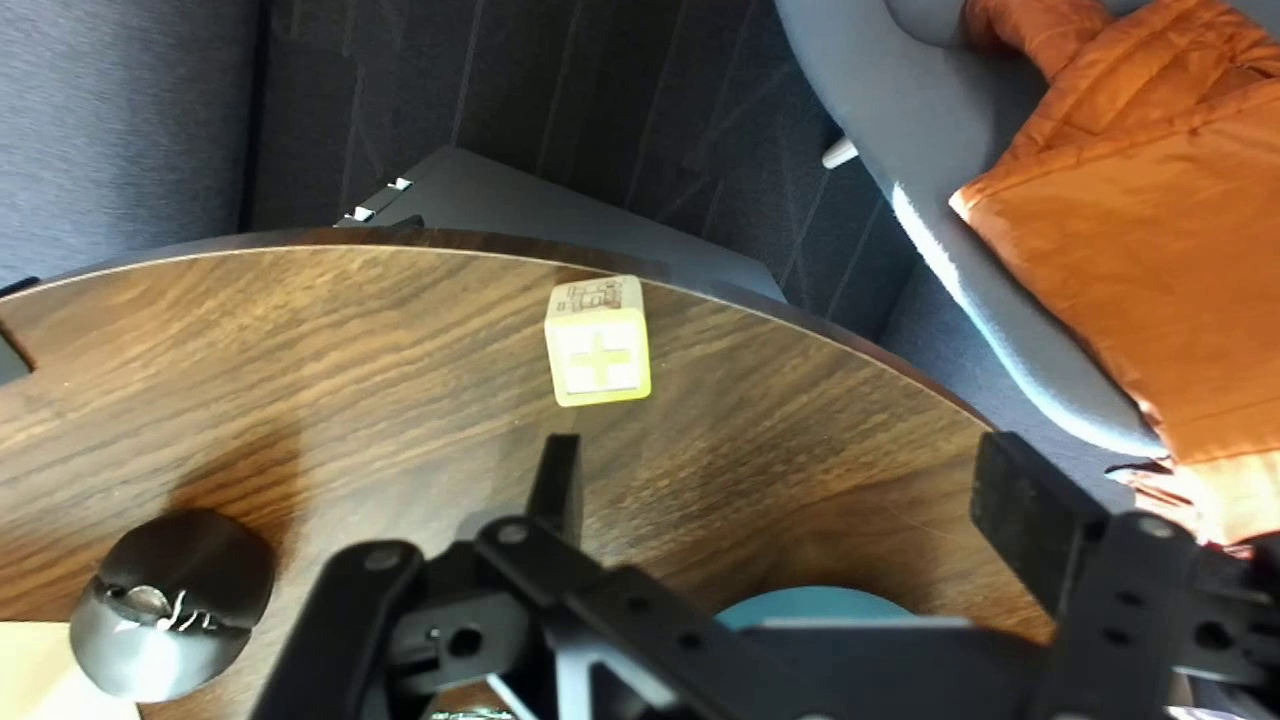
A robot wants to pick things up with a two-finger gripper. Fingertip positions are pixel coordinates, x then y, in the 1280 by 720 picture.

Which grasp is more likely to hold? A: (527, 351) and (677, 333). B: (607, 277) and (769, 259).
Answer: A

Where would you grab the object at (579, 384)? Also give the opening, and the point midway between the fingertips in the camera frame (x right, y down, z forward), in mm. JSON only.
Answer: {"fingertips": [[521, 333], [678, 322]], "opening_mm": 52, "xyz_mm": [-15, -12, 242]}

